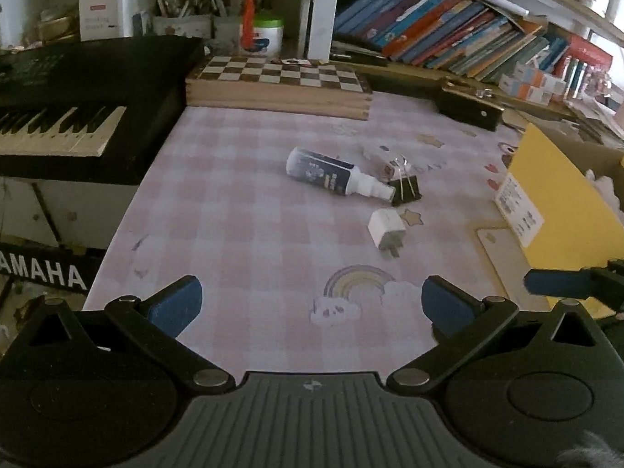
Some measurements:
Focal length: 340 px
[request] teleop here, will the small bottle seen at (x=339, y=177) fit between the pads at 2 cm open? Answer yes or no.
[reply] No.
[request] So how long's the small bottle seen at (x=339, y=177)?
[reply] Approximately 11.8 cm.
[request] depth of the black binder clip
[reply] The depth is 36.9 cm.
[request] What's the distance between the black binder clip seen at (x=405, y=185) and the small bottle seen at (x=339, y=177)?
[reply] Somewhere around 7.7 cm.
